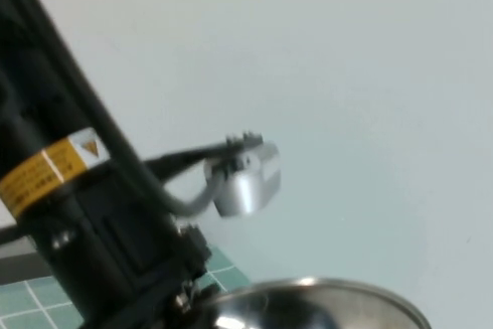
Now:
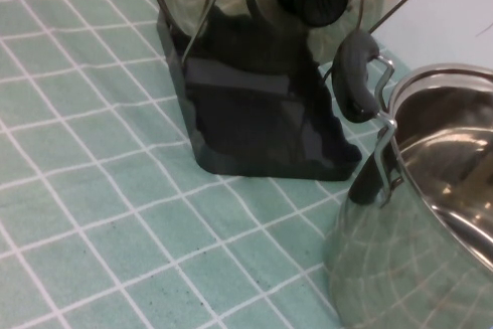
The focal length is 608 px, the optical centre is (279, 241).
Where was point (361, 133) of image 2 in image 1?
out of view
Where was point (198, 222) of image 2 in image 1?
out of view
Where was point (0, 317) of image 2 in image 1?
out of view
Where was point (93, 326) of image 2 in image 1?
out of view
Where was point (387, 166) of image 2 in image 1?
out of view
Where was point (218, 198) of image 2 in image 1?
out of view
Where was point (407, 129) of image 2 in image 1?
out of view
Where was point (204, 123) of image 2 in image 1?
out of view
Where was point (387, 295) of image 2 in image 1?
out of view
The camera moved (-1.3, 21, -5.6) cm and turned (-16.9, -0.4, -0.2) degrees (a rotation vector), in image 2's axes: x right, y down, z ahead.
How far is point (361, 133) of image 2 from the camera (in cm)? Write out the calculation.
Same point in image 1: out of view, so can't triangulate
Depth by eye ≈ 56.4 cm
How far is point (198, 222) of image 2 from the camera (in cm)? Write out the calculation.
Same point in image 1: out of view, so can't triangulate
Depth by eye ≈ 42.0 cm
